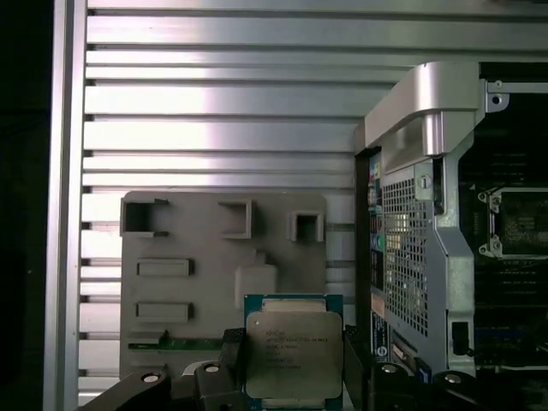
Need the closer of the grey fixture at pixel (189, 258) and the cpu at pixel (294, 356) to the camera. The cpu
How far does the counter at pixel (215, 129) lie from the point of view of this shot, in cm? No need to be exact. About 37 cm
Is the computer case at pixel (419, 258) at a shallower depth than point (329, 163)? Yes
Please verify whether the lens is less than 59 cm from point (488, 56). Yes
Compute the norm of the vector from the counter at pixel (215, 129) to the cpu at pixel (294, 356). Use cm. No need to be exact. About 28 cm
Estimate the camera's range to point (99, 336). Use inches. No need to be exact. About 14 in
